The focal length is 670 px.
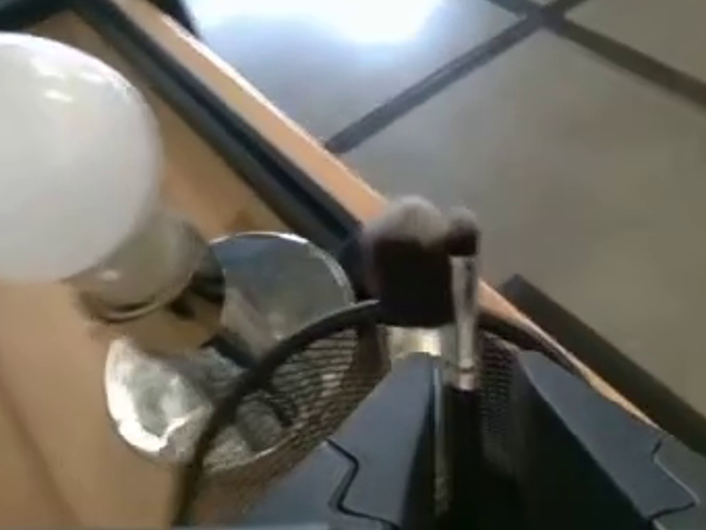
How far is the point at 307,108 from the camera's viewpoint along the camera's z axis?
5.788 feet

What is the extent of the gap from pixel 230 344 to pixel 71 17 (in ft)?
1.194

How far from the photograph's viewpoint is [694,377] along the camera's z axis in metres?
1.094

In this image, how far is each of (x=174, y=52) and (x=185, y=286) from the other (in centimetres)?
25.5

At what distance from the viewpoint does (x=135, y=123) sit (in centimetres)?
16.5

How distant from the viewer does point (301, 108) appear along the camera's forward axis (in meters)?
1.769

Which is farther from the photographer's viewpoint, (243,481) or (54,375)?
(54,375)

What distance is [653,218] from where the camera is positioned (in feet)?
4.297

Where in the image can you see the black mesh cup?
(270, 392)

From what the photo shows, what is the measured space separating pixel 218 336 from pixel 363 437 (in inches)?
6.11

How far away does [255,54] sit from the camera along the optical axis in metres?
1.969

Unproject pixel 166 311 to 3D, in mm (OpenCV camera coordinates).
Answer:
(-54, 14, 205)

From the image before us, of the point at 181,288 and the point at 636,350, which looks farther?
the point at 636,350

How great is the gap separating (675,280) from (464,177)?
1.659 ft

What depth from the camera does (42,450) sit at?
0.273 meters

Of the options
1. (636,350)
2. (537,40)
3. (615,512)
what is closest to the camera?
(615,512)

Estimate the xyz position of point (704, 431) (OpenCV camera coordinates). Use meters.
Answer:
(0.573, 0.271, 1.039)

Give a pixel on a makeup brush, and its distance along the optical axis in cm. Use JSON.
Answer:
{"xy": [446, 299], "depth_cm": 13.6}

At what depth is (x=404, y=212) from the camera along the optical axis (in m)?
0.143
